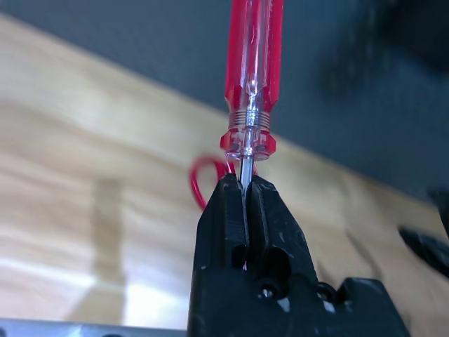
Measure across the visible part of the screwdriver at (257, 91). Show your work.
Real span ≈ 2.3 cm
Edge pixels: (225, 90), (278, 93)
Apparent span = sqrt((278 - 225)^2 + (93 - 90)^2) = 53 px
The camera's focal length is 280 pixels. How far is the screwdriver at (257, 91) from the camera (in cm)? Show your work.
Distance from the camera = focal length * real span / apparent span = 280 * 2.3 / 53 = 12.2 cm
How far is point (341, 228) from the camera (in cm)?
34.1
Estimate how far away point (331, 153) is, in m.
0.407
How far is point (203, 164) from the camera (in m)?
0.320
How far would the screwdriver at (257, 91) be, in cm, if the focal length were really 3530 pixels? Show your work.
Distance from the camera = focal length * real span / apparent span = 3530 * 2.3 / 53 = 153.2 cm
